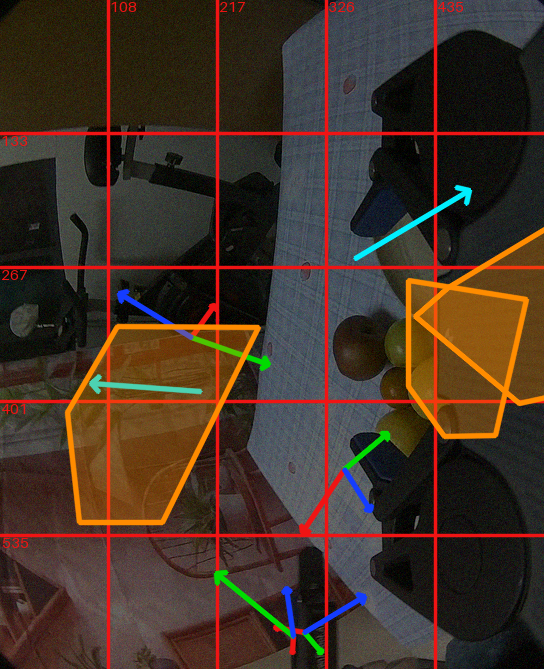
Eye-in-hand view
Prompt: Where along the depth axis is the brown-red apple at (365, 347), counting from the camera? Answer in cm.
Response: 28.4 centimetres

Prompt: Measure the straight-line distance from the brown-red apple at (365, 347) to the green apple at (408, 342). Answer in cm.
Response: 4.6 centimetres

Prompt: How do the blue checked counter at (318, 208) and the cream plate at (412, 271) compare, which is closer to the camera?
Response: the cream plate

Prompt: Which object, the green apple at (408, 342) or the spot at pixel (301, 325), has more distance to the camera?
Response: the spot at pixel (301, 325)

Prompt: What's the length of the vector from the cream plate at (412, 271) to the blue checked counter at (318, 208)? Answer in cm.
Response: 17.2 centimetres

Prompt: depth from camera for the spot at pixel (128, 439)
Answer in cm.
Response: 90.5 centimetres

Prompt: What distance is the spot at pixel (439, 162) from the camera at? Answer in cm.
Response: 5.2 centimetres

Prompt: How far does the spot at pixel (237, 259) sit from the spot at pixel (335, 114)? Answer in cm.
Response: 92.5 centimetres

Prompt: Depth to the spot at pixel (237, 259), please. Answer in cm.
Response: 120.8 centimetres

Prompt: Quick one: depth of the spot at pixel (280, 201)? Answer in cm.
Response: 45.4 centimetres

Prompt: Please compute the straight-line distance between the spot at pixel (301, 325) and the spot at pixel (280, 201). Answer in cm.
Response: 19.4 centimetres

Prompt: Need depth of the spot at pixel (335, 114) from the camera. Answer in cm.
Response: 31.3 centimetres

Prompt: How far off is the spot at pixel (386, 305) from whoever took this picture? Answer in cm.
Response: 31.0 centimetres

